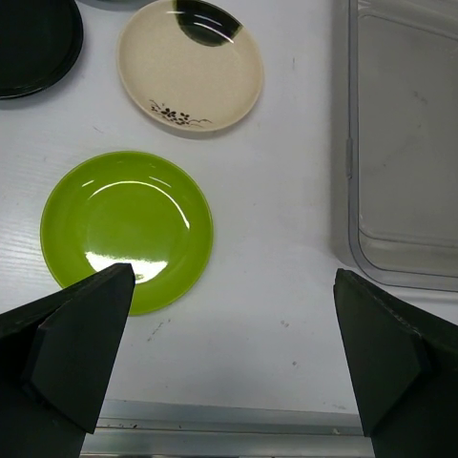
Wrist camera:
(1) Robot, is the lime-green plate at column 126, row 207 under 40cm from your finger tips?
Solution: yes
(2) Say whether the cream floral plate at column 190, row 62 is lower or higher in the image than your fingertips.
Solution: higher
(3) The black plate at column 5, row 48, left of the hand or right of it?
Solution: left
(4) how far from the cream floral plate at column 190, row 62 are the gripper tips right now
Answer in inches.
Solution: 12.6in
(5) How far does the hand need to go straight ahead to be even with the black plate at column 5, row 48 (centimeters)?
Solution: 26.9cm
